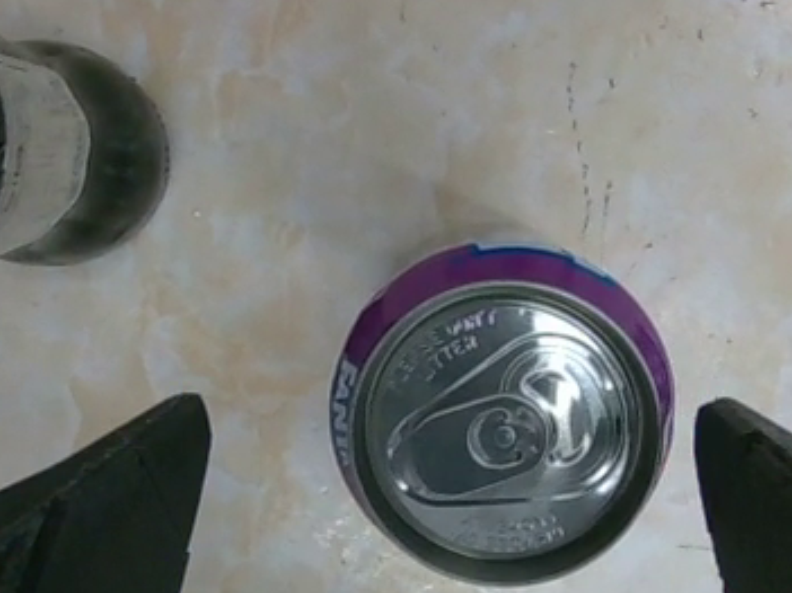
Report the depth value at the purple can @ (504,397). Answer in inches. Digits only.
5.9

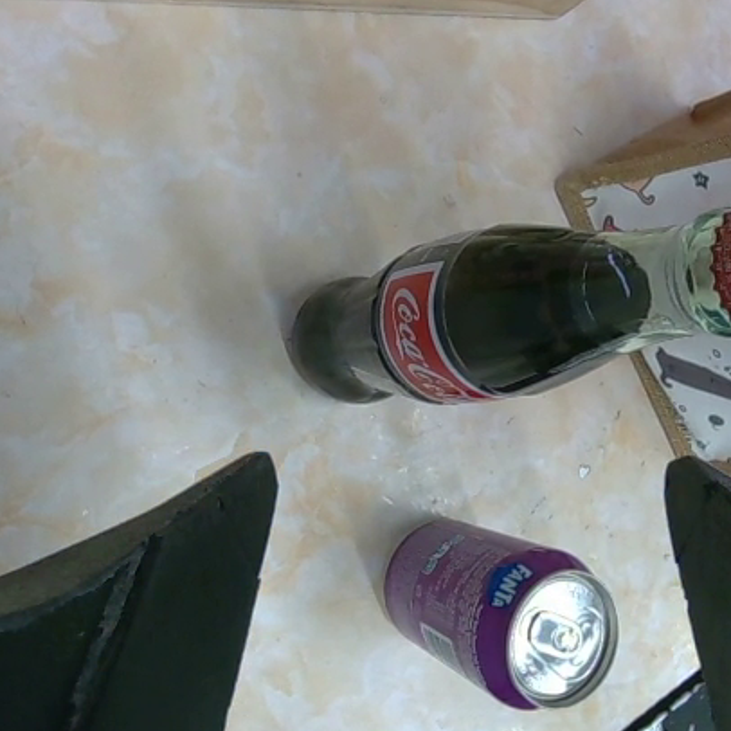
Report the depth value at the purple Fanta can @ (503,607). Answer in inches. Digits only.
10.6

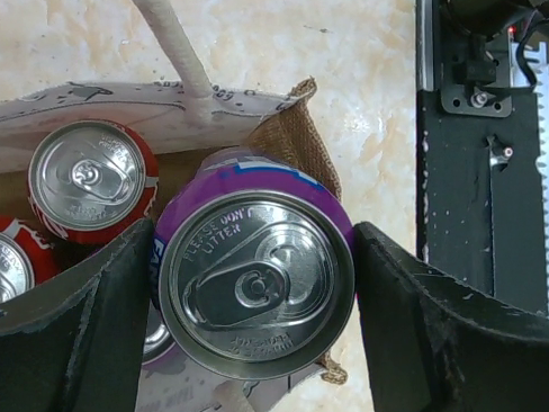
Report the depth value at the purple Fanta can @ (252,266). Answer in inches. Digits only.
4.6

